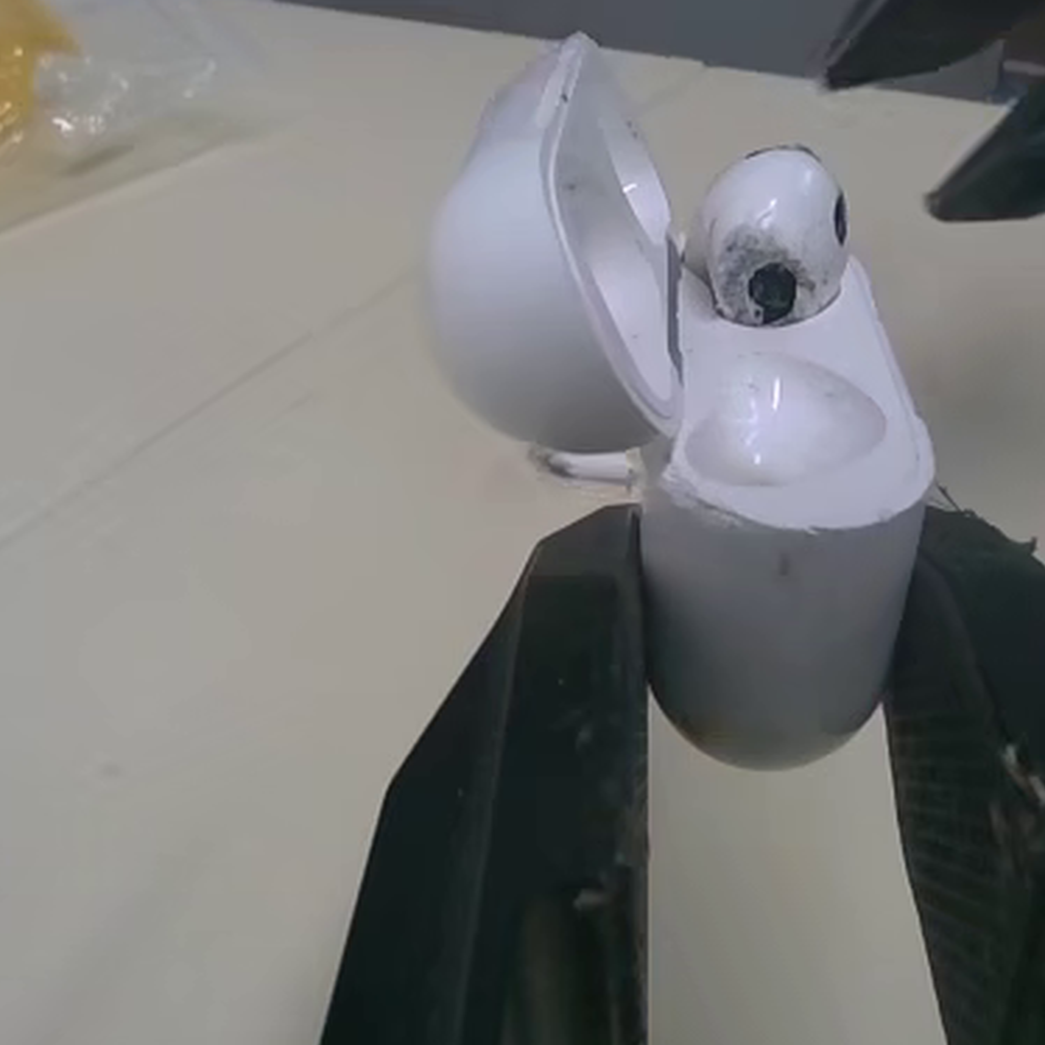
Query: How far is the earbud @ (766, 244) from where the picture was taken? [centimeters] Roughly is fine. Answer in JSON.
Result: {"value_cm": 8}
